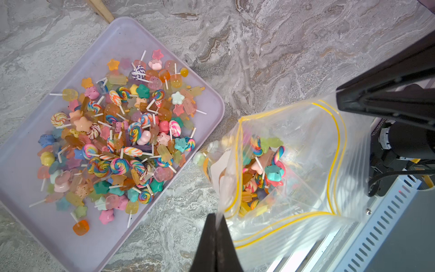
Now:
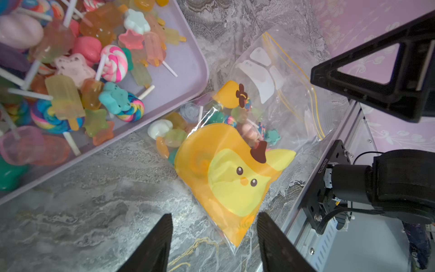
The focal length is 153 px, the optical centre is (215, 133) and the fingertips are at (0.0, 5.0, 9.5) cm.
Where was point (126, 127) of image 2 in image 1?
[190, 154]
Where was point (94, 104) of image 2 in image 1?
[174, 150]
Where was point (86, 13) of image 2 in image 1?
[158, 109]
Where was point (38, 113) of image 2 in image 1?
[159, 161]
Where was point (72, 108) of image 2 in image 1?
[167, 156]
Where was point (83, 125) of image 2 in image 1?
[173, 161]
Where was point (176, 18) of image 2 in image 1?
[195, 78]
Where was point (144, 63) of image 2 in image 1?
[187, 118]
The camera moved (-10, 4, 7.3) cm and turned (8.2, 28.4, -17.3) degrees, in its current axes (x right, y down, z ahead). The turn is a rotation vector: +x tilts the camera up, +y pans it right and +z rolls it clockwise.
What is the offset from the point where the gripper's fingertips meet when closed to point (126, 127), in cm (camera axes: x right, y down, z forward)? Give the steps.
In image 1: (190, 154)
Lens distortion: small
Corrected for the turn = (190, 154) rotated by (-8.2, -28.4, 17.3) degrees = (84, 161)
Parallax in x = 84 − 126 = -42 px
Pixels from centre = 84 − 215 = -131 px
Depth = (focal length × move right − pixels from centre × move ahead) ÷ parallax = (153 × (-10) − (-131) × 7.3) ÷ (-42) = (-1530 − (-956.3)) ÷ (-42) = -573.7 ÷ (-42) = 13.7 cm
Right of the camera = (x − centre x) × depth ÷ focal length = (126 − 215) × 13.7 ÷ 153 = -8.0 cm
Down from the camera = (y − centre y) × depth ÷ focal length = (127 − 133) × 13.7 ÷ 153 = -0.5 cm
Offset = (right, down, depth) − fingertips = (-8.0, -0.5, 13.7) − (0.0, 5.0, 9.5) = (-8.0, -5.5, 4.2) cm
Is that point where the fingertips would close? no
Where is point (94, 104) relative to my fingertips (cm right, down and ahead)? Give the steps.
In image 1: (174, 150)
Lens distortion: small
Corrected for the turn = (174, 150) rotated by (-8.2, -28.4, 17.3) degrees = (60, 150)
Parallax in y = 150 − 104 = 46 px
Pixels from centre = 150 − 133 = 17 px
Depth = (focal length × move down − pixels from centre × move ahead) ÷ parallax = (153 × 4 − 17 × 7.3) ÷ 46 = (612 − 124.1) ÷ 46 = 487.9 ÷ 46 = 10.6 cm
Right of the camera = (x − centre x) × depth ÷ focal length = (94 − 215) × 10.6 ÷ 153 = -8.4 cm
Down from the camera = (y − centre y) × depth ÷ focal length = (104 − 133) × 10.6 ÷ 153 = -2.0 cm
Offset = (right, down, depth) − fingertips = (-8.4, -2.0, 10.6) − (0.0, 5.0, 9.5) = (-8.4, -7.0, 1.1) cm
Is that point where the fingertips would close? no
